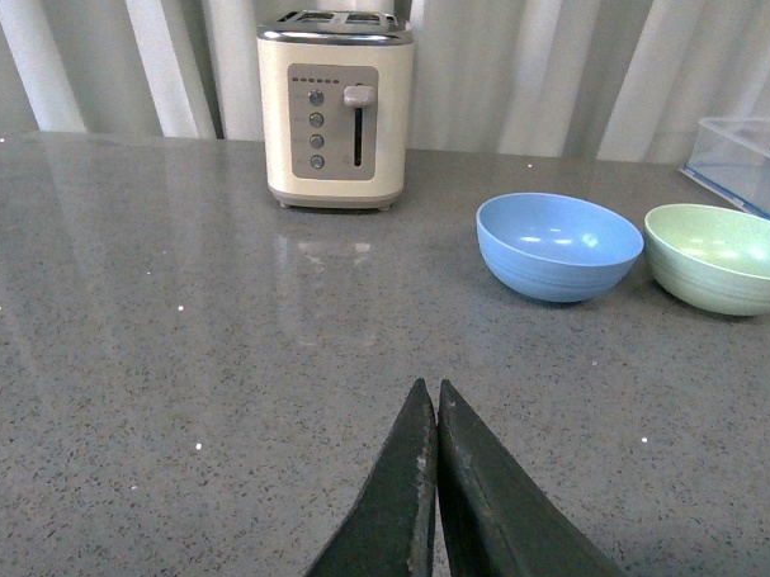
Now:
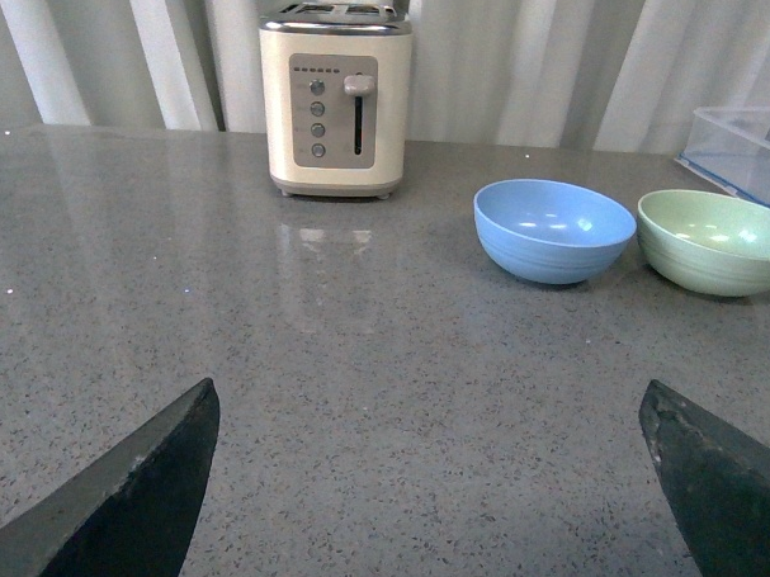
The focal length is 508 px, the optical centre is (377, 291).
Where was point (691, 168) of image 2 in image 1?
[697, 178]
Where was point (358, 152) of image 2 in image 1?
[358, 164]
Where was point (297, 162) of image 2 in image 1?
[296, 174]
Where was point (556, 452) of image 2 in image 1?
[563, 484]
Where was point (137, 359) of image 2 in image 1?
[128, 382]
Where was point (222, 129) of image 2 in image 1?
[220, 137]
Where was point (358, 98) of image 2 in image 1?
[358, 109]
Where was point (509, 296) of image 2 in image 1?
[512, 314]
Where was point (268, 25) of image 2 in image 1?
[266, 35]
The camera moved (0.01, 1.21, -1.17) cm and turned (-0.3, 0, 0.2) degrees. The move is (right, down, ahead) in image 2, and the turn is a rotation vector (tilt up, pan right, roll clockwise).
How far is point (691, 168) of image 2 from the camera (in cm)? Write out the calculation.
Same point in image 1: (697, 178)
Lens distortion: small
With the camera's turn undone = (697, 178) rotated by (0.3, 0, -0.2) degrees = (697, 174)
Parallax in x = 697 - 691 = 6 px, too small to triangulate
Estimated depth ≈ 69.6 cm
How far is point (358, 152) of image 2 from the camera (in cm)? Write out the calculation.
Same point in image 1: (358, 164)
Lens distortion: small
With the camera's turn undone = (358, 164) rotated by (0.3, 0, -0.2) degrees = (358, 161)
Parallax in y = 161 - 152 = 9 px, too small to triangulate
Estimated depth ≈ 52.3 cm
